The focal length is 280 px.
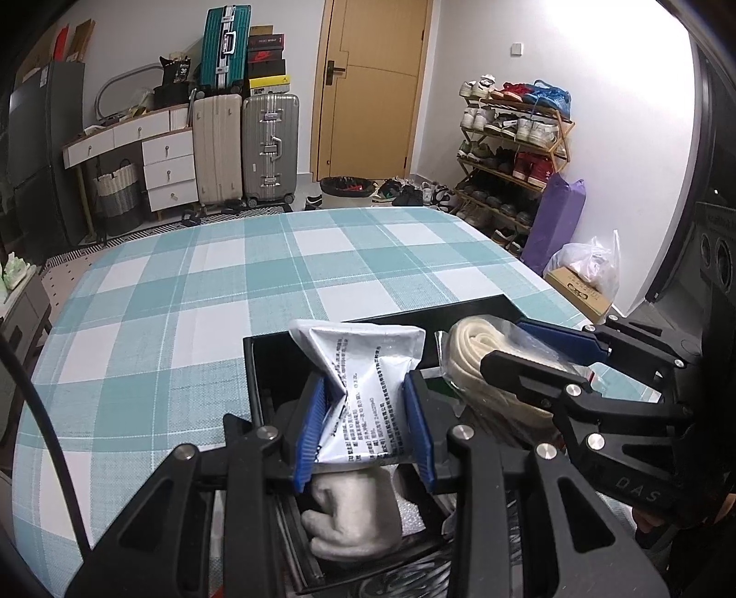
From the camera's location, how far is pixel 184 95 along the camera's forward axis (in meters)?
1.049

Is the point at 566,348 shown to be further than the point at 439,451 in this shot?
Yes

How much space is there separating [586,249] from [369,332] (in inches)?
55.45

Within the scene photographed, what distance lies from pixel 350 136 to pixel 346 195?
4.286 feet

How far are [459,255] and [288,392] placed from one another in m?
0.324

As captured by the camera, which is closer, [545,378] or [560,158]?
[545,378]

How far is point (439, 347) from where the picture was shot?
149 millimetres

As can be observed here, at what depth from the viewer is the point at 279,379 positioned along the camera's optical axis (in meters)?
0.148

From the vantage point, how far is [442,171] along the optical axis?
207.2cm

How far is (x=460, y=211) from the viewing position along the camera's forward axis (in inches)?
67.77

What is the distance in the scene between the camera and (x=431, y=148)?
6.987 ft

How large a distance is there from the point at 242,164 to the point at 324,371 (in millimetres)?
1778

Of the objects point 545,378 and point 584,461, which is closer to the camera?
point 584,461

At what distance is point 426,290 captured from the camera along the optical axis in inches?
12.37

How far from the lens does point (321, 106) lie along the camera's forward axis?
5.771ft

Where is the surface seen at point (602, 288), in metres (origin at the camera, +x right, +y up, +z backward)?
(1.056, 0.080, -0.940)

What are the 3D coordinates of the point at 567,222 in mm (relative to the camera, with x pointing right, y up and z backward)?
(968, 404, -1070)

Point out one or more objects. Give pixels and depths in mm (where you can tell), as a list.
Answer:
- cardboard box (580, 295): 913 mm
- grey-white rolled cloth (354, 511): 90 mm
- black box (258, 368)
- shoe rack (511, 152): 1261 mm
- white printed pouch (368, 396): 119 mm
